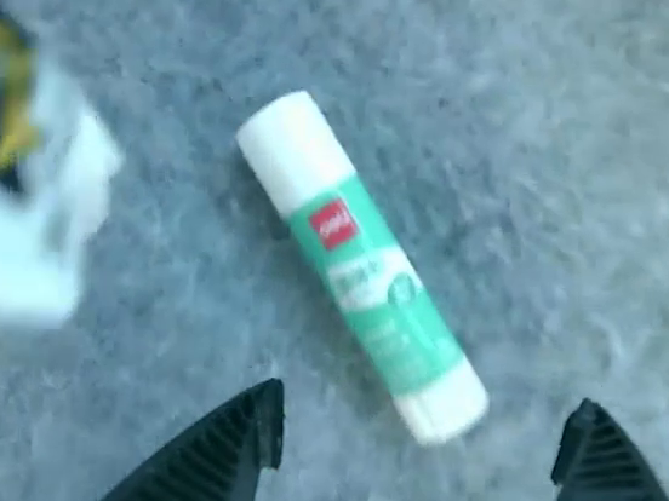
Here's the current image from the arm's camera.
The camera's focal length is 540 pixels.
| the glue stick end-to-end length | 89 mm |
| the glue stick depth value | 127 mm |
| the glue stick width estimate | 20 mm |
